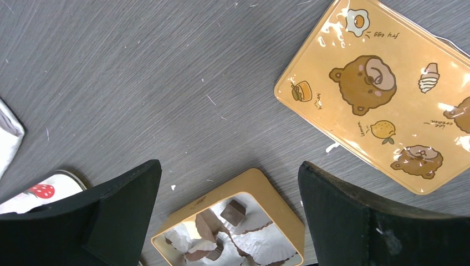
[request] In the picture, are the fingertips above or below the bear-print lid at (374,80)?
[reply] In the picture, the fingertips are below the bear-print lid at (374,80).
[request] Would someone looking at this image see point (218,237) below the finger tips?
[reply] Yes.
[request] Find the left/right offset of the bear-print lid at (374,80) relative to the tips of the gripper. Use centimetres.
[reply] Best guess: 13 centimetres right.
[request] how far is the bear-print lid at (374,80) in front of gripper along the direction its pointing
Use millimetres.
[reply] 95 millimetres.
